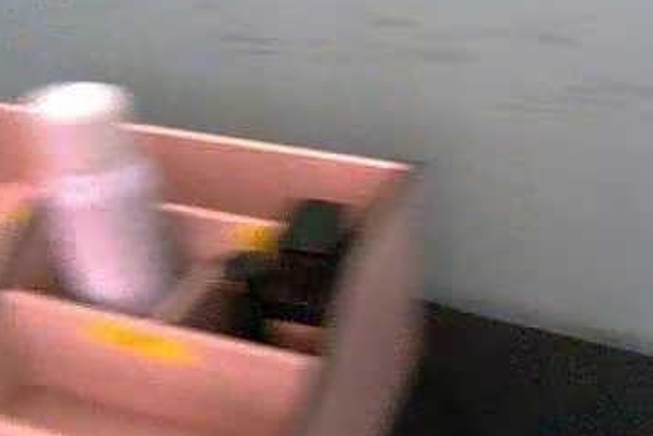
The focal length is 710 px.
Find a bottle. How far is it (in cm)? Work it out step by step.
Location: (100, 187)
Opposite edges: (47, 210), (155, 188)
Size in pixels = sqrt((155 - 47)**2 + (210 - 188)**2) = 110 px
Real size ~ 4.4 cm
Depth = focal length * real size / size in pixels = 710 * 4.4 / 110 = 28.4 cm
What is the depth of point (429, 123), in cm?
42.0
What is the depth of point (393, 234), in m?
0.334
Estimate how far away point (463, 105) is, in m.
0.406
